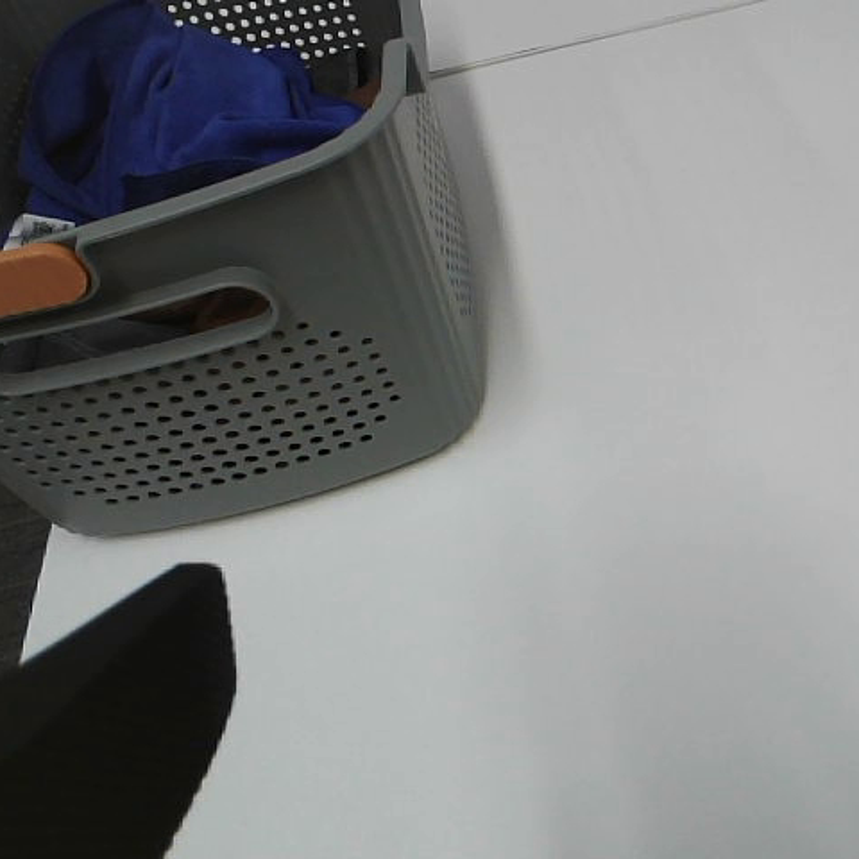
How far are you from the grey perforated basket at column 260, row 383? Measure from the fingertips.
approximately 0.286 meters
